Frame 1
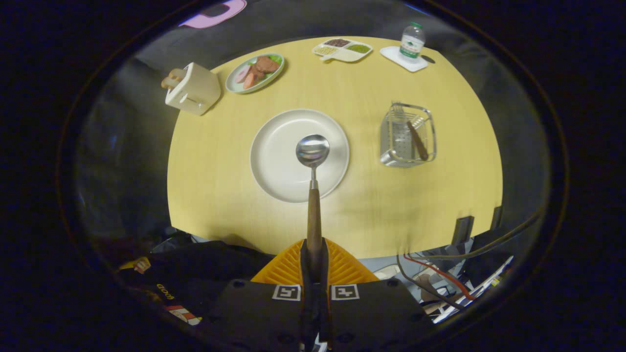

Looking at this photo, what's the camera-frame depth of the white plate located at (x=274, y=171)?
0.324 m
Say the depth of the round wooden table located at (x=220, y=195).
0.352 m
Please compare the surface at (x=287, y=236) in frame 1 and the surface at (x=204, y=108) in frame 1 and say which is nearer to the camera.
The surface at (x=287, y=236) in frame 1
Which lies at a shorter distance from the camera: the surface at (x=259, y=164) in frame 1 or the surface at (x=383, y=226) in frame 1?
The surface at (x=383, y=226) in frame 1
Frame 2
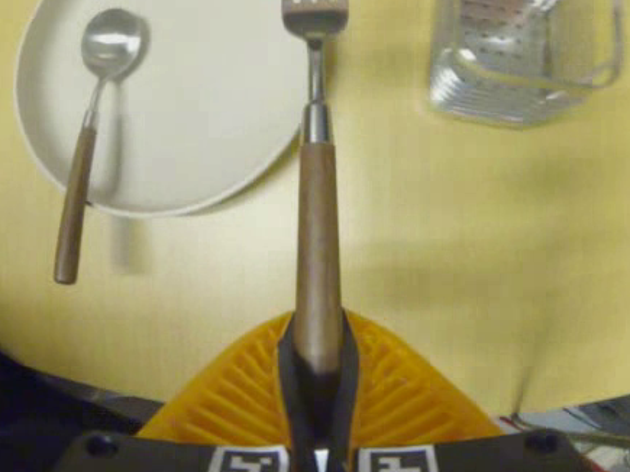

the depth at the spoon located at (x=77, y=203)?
0.242 m
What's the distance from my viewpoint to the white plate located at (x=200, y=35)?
0.278 m
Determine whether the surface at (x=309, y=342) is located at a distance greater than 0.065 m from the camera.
Yes
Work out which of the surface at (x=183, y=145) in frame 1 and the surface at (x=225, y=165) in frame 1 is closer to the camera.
The surface at (x=225, y=165) in frame 1
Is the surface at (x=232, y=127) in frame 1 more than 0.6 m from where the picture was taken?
No
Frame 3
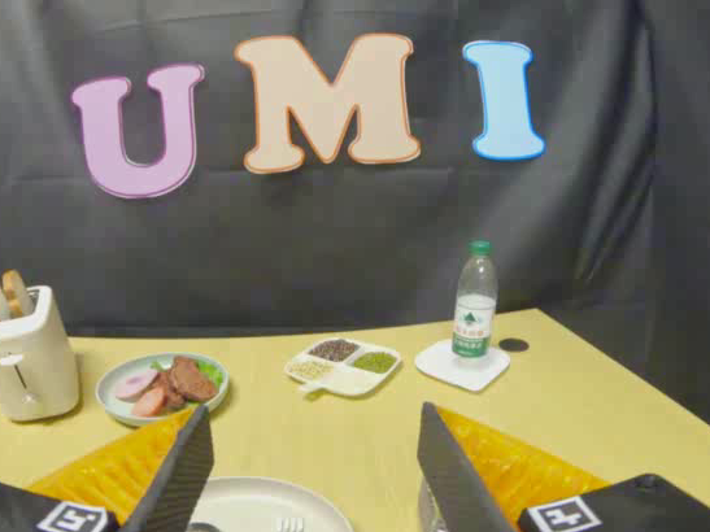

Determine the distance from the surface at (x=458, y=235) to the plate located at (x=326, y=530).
0.706 m
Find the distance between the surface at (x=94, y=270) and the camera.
0.823 m
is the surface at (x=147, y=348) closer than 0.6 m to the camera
No
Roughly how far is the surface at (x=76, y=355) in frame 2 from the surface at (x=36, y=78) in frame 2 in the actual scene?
0.225 m
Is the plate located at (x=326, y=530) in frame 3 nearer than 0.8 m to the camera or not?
Yes
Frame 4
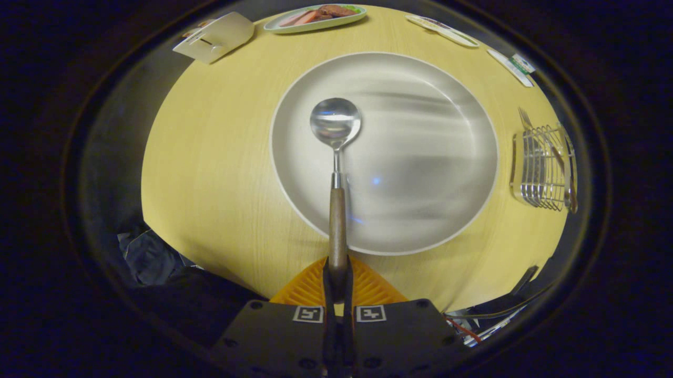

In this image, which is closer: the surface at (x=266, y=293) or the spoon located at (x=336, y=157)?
The spoon located at (x=336, y=157)
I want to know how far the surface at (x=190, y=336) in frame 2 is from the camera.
0.290 m
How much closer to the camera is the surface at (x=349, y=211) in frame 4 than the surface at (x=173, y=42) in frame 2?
0.123 m
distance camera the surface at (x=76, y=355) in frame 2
0.299 m
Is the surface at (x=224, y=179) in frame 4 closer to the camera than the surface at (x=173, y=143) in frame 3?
Yes
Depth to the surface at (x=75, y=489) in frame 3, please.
0.070 m
